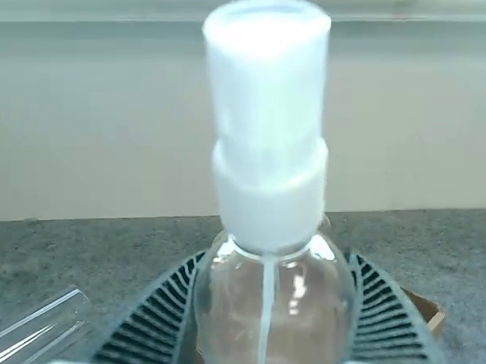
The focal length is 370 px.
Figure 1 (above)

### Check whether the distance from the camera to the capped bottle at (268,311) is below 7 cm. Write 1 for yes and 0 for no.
0

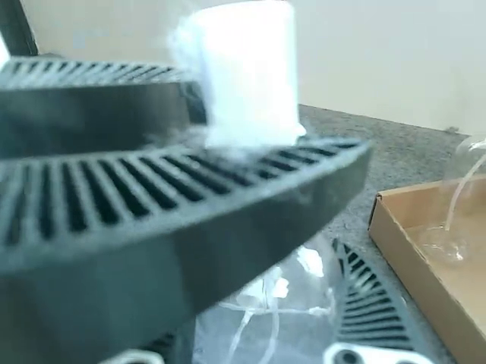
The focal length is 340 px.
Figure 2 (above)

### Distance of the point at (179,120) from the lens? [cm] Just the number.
9.2

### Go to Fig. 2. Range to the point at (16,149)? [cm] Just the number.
7.4

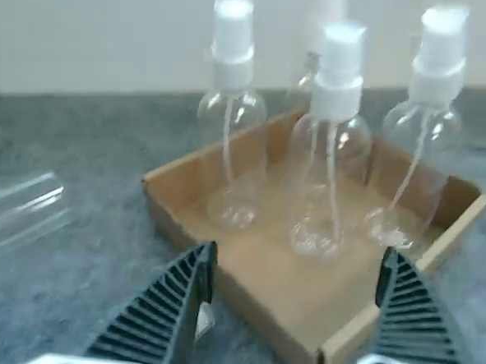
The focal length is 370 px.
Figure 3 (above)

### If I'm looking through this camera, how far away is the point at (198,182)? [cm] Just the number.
26.7

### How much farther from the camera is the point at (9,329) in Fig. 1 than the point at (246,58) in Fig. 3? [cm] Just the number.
14.1

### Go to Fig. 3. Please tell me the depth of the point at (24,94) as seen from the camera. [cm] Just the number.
42.0

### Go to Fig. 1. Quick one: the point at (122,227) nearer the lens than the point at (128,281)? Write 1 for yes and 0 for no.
0

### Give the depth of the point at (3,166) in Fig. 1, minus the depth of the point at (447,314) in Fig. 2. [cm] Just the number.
27.6

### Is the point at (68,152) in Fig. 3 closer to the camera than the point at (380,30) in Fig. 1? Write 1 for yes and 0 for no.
1

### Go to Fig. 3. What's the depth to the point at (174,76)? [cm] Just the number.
41.4

